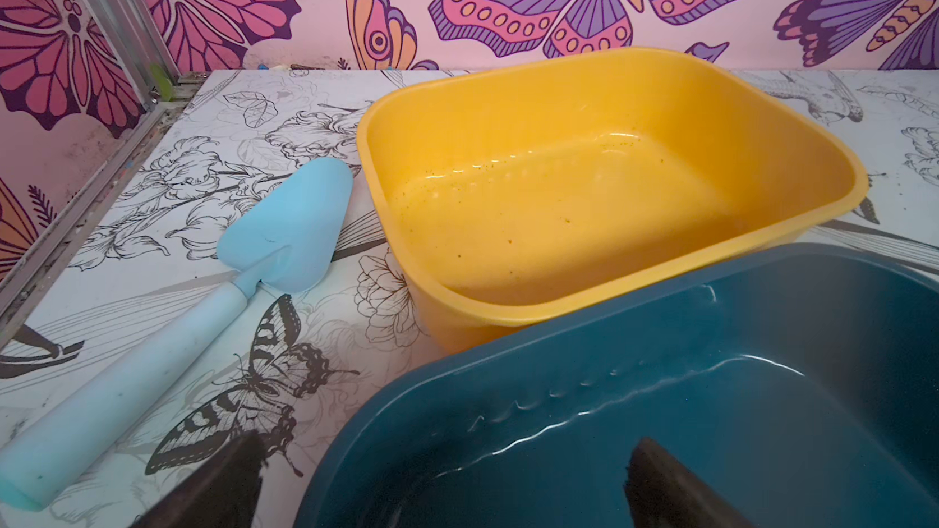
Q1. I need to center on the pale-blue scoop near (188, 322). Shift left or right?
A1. left

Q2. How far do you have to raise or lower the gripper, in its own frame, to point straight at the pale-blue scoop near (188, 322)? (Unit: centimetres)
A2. 2.6 cm down

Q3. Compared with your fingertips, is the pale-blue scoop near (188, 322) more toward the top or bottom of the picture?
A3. top

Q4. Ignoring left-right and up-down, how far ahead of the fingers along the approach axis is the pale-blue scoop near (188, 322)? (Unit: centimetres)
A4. 8.5 cm

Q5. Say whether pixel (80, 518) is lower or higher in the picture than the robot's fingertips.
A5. lower

